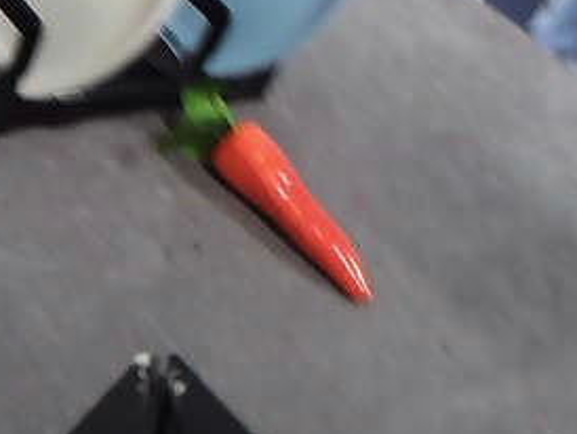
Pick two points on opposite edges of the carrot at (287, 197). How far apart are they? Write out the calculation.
True size ~ 13.2 cm
Edges: (226, 136), (372, 282)
Apparent size = sqrt((372 - 226)**2 + (282 - 136)**2) = 206 px
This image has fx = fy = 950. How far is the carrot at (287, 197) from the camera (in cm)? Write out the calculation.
Distance = focal length * true size / apparent size = 950 * 13.2 / 206 = 60.9 cm
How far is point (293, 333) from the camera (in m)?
0.55
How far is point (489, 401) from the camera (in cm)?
56.8
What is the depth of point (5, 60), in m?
0.60
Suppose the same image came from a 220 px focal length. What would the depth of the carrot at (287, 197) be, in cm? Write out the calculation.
Distance = focal length * true size / apparent size = 220 * 13.2 / 206 = 14.1 cm
